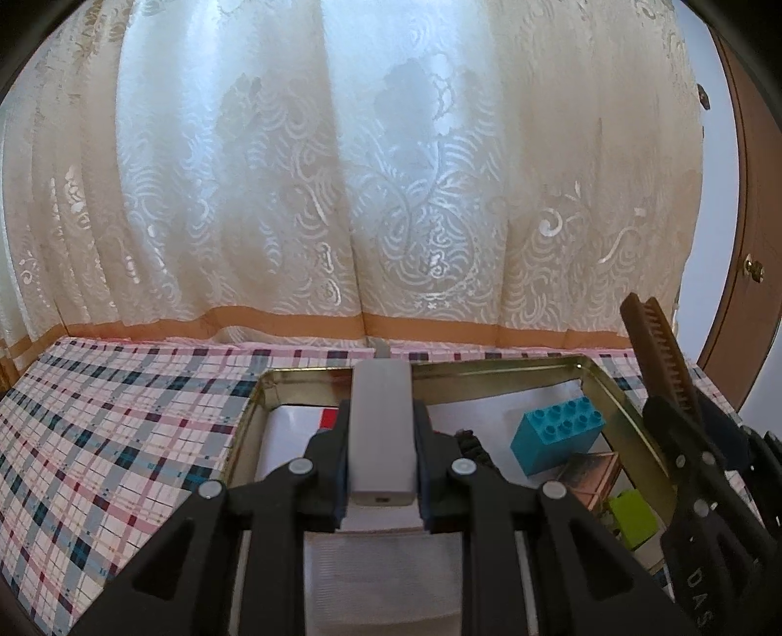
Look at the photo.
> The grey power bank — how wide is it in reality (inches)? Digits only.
0.8
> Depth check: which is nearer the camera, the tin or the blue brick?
blue brick
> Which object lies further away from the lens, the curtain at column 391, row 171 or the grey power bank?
curtain
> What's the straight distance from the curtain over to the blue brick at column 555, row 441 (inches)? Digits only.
9.9
